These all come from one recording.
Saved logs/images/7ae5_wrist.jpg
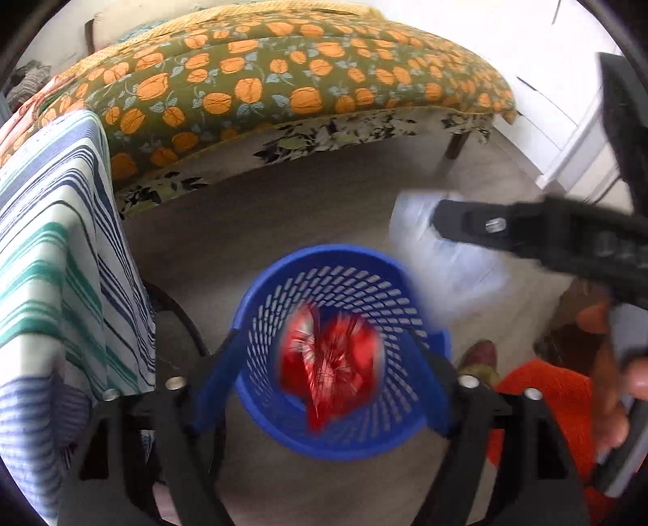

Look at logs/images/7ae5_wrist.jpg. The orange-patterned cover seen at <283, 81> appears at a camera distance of 11.4 inches.
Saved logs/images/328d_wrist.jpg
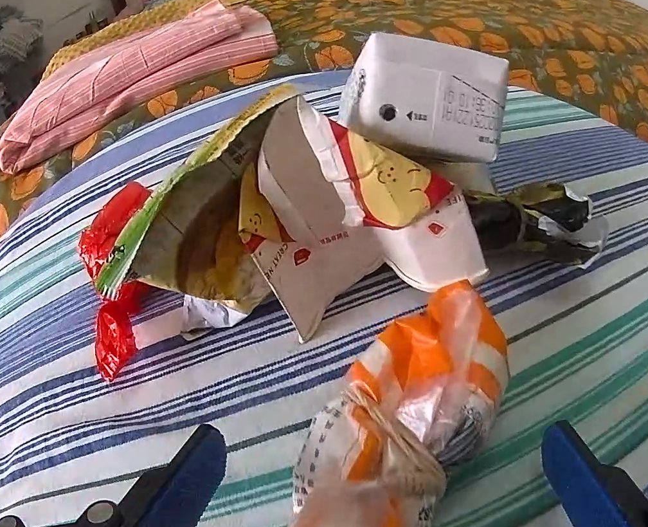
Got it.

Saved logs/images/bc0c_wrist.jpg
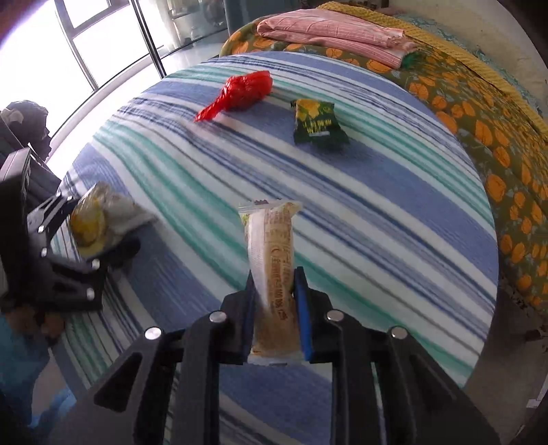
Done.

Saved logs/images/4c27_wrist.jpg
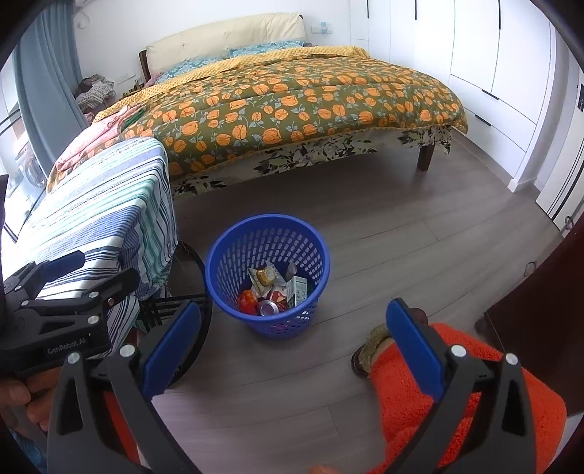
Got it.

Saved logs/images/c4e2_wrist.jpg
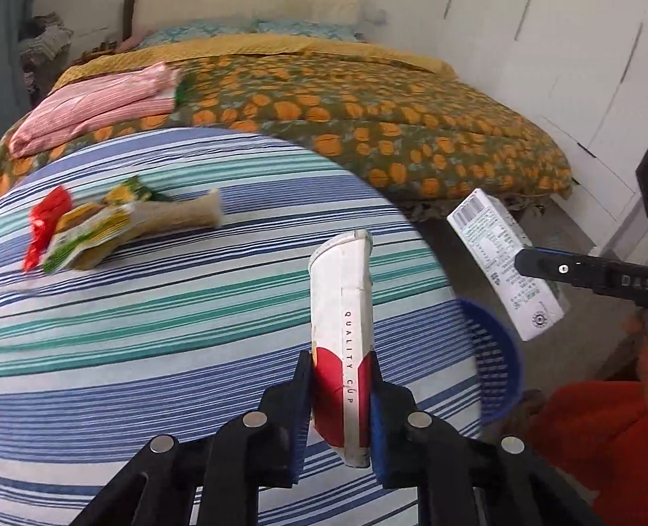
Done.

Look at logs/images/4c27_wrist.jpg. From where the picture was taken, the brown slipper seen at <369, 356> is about 17.6 inches away.
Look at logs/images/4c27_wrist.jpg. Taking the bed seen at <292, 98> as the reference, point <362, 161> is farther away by 19.7 inches.
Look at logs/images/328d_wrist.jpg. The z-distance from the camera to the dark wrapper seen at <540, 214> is 5.5 inches.
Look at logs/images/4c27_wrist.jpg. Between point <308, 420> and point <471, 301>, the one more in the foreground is point <308, 420>.
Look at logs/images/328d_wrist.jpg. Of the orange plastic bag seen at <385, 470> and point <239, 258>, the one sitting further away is point <239, 258>.
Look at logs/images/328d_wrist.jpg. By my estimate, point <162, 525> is 2.7 inches from the camera.
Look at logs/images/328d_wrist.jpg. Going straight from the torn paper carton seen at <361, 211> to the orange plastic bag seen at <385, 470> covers 3.2 inches.
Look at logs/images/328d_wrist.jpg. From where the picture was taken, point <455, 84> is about 4.4 inches away.
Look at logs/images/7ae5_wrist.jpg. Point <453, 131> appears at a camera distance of 27.1 inches.
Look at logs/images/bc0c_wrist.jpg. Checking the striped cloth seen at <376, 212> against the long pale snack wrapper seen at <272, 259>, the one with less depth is the long pale snack wrapper.
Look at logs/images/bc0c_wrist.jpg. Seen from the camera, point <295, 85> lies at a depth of 10.2 inches.
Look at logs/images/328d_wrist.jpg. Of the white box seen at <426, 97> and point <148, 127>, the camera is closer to the white box seen at <426, 97>.
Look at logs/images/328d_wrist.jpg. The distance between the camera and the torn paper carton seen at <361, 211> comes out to 5.2 inches.
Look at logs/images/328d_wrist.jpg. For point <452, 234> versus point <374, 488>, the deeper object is point <452, 234>.
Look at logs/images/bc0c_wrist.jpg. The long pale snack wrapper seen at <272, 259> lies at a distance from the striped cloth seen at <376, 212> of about 4.5 inches.
